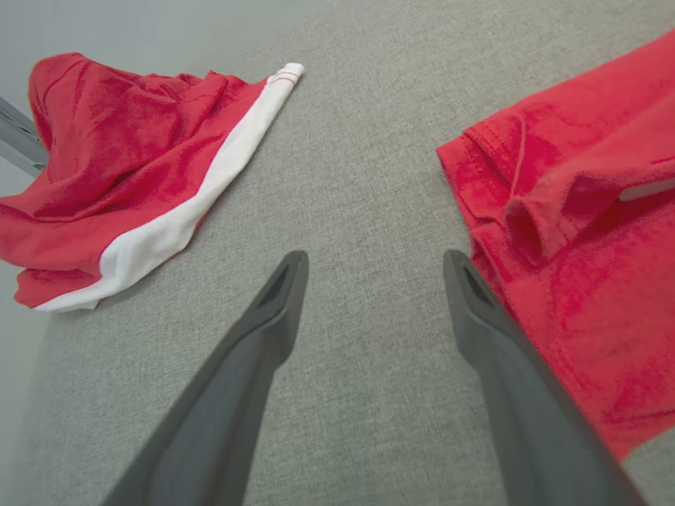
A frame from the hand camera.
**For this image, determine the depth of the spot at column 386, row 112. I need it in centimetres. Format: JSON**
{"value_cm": 19.4}

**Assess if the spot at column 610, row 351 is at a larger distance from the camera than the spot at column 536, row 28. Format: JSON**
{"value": false}

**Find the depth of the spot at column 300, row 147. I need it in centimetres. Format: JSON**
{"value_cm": 21.0}

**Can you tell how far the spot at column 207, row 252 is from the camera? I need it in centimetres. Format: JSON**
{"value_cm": 20.2}

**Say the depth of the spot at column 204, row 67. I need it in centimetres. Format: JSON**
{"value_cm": 35.2}

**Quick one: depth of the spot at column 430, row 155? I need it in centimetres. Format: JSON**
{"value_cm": 16.8}

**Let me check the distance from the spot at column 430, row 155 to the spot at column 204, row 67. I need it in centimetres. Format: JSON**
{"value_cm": 29.5}

